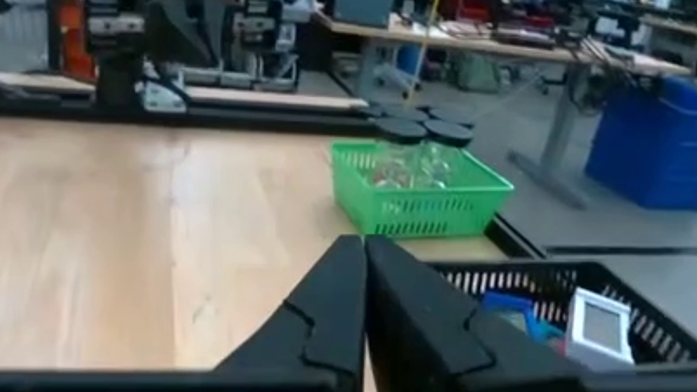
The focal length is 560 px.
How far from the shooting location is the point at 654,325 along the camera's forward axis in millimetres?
392

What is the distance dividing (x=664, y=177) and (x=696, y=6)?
9.936 ft

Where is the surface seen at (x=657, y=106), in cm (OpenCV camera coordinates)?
(155.9, -45.7, 293.0)

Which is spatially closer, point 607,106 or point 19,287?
point 19,287

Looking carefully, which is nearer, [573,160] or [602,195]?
[602,195]

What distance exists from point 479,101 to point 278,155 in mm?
4133

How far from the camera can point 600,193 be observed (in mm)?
3165

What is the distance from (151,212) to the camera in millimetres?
492

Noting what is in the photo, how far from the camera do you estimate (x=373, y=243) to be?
0.103 meters

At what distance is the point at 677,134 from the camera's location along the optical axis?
112.75 inches

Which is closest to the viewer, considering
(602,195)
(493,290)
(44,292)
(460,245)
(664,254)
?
(44,292)

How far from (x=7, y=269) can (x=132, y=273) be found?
0.086 m

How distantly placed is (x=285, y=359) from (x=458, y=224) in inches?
19.59

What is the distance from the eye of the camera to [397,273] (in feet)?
0.290

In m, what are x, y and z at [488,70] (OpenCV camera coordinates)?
(1.156, -1.055, 4.734)

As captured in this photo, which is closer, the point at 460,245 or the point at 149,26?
the point at 149,26

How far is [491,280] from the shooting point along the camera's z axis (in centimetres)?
41.5

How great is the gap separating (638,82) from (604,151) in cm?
44.3

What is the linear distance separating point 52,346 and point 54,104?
0.400 meters

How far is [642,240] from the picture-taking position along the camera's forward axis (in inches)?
106.24

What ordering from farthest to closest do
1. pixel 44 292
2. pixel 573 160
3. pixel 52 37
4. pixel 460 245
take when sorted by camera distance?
1. pixel 573 160
2. pixel 52 37
3. pixel 460 245
4. pixel 44 292

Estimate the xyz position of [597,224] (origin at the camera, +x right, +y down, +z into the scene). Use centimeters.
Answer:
(117.6, 13.1, 277.6)

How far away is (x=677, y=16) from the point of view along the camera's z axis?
487.7 cm
